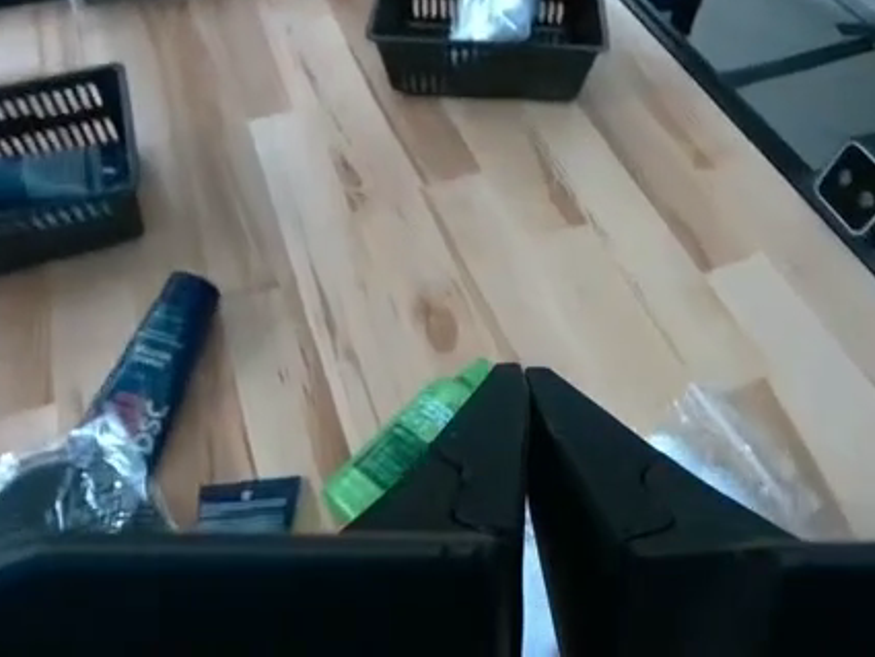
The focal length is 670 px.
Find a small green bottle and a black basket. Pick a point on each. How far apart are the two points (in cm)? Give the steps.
Small green bottle: pixel (388, 458), depth ~ 29.7 cm
Black basket: pixel (46, 118), depth ~ 41.0 cm
Difference across the image ~ 28.8 cm
Depth difference = 41.0 - 29.7 = 11.3 cm
Straight-line distance = sqrt(difference across the image**2 + depth difference**2) = sqrt(28.8**2 + 11.3**2) = 30.9 cm
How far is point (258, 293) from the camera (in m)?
0.375
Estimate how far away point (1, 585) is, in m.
0.035
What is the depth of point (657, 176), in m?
0.434
